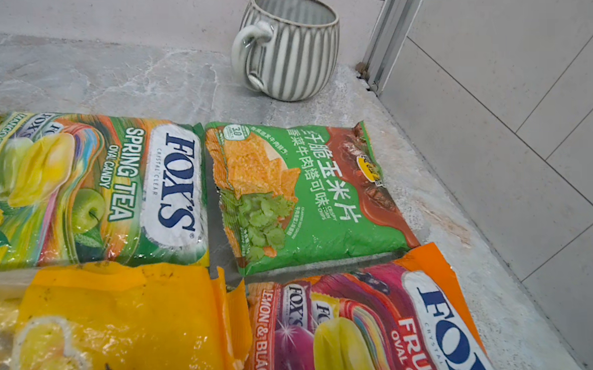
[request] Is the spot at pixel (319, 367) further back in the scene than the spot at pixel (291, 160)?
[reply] No
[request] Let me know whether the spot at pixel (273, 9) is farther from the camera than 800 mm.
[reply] No
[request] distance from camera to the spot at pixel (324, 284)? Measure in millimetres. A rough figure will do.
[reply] Around 182 mm
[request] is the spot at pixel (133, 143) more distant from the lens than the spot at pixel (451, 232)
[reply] No
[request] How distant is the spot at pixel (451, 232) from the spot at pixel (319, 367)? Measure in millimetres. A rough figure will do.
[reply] Around 183 mm
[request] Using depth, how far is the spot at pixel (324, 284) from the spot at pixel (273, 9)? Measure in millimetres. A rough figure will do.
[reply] Around 288 mm
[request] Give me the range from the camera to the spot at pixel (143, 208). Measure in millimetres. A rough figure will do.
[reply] Around 178 mm
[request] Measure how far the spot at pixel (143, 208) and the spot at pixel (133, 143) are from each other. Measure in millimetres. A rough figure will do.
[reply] Around 51 mm
